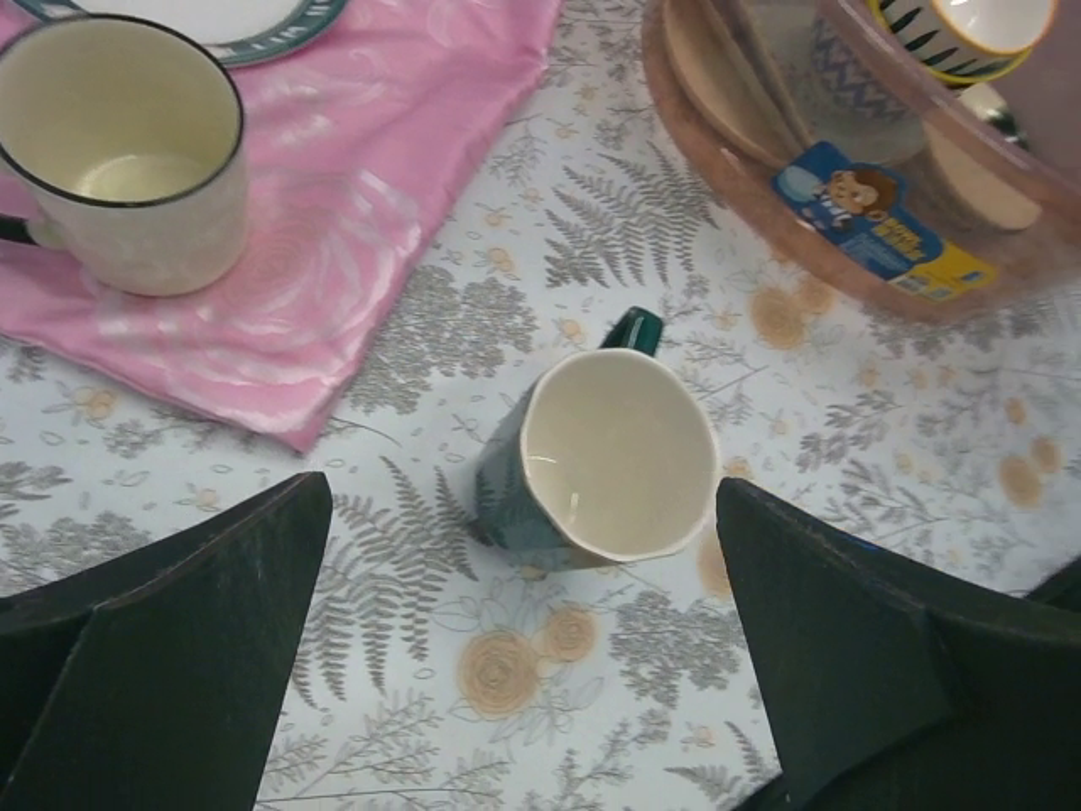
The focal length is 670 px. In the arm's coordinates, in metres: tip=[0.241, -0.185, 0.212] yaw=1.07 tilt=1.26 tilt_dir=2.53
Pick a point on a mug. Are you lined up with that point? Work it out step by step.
Mug: at (598, 473)
Going straight down, the gripper lands at: (389, 580)
Error right in the image ≈ 0.092 m
Error up in the image ≈ 0.051 m
Image right, in the arm's axes = (cos(yaw), sin(yaw)) = (cos(1.07), sin(1.07)) = (0.480, 0.877)
Image up, in the arm's axes = (-sin(yaw), cos(yaw)) = (-0.877, 0.480)
Move = error right · image right + error up · image up = 0.092 · (0.480, 0.877) + 0.051 · (-0.877, 0.480) = (-0.001, 0.105) m
Goal = tip + move = (0.241, -0.185) + (-0.001, 0.105) = (0.240, -0.080) m
Distance to move = √((-0.001)² + 0.105²) = 0.105 m
Lined up (within 0.02 m)? 0.105 ≥ 0.02, so no
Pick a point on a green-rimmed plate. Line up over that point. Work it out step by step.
Green-rimmed plate: at (245, 32)
Going straight down, the gripper lands at: (389, 580)
Error right in the image ≈ -0.108 m
Error up in the image ≈ 0.291 m
Image right, in the arm's axes = (cos(yaw), sin(yaw)) = (cos(1.07), sin(1.07)) = (0.480, 0.877)
Image up, in the arm's axes = (-sin(yaw), cos(yaw)) = (-0.877, 0.480)
Move = error right · image right + error up · image up = -0.108 · (0.480, 0.877) + 0.291 · (-0.877, 0.480) = (-0.307, 0.045) m
Goal = tip + move = (0.241, -0.185) + (-0.307, 0.045) = (-0.066, -0.140) m
Distance to move = √((-0.307)² + 0.045²) = 0.310 m
Lined up already (within 0.02 m)? 0.310 ≥ 0.02, so no
